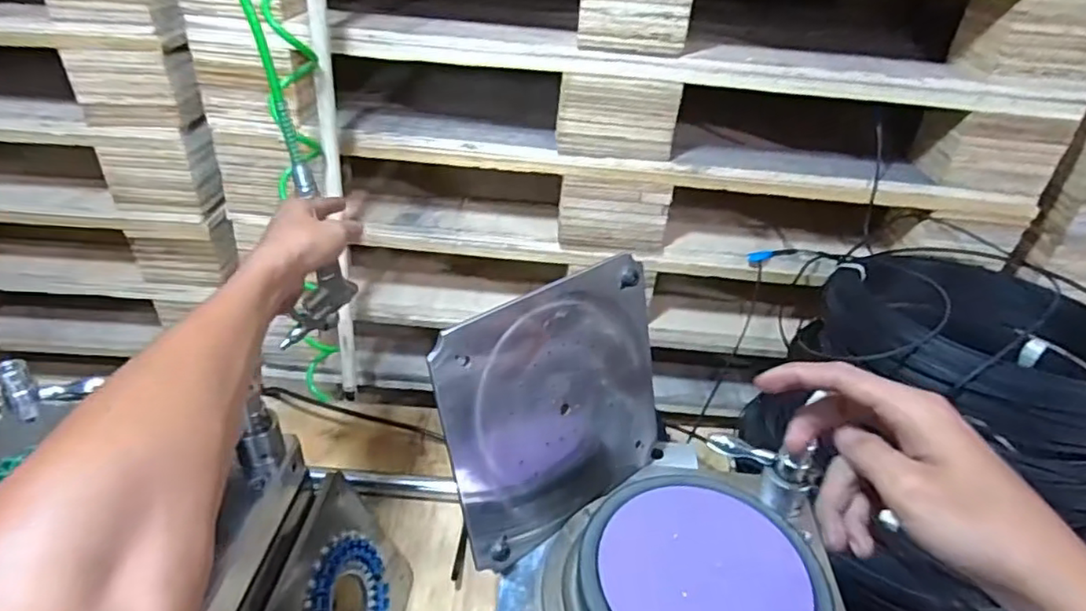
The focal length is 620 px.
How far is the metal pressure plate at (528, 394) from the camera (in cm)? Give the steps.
Edges: (626, 254), (481, 570)
True size ≈ 23.0 cm
Size in pixels = √((626 − 481)² + (570 − 254)²) = 348 px
Depth = focal length × true size / size in pixels = 620 × 23.0 / 348 = 41.0 cm
